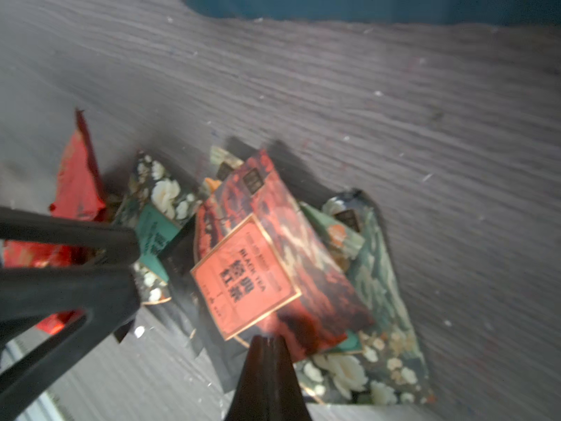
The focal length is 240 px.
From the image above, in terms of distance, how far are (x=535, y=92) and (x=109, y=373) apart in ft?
0.893

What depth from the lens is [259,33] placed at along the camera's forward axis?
111 mm

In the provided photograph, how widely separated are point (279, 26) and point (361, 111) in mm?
54

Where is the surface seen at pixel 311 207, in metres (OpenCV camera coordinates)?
(0.012, -0.001, 0.095)

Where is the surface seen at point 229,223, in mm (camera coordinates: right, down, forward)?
(-22, 5, 102)

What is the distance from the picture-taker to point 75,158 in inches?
5.22

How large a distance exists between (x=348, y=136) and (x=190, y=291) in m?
0.100

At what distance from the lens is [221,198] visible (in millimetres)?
104

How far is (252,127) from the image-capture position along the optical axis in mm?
115

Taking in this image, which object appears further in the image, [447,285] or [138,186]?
[138,186]

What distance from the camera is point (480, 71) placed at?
0.081m

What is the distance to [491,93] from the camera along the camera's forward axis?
8.0 cm

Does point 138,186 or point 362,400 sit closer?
point 362,400

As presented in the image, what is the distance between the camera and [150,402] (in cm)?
15.5

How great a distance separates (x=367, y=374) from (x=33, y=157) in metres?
0.295

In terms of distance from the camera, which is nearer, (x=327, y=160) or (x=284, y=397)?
(x=284, y=397)

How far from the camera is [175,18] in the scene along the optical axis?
0.132 metres

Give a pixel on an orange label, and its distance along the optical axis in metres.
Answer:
(250, 276), 0.098 metres
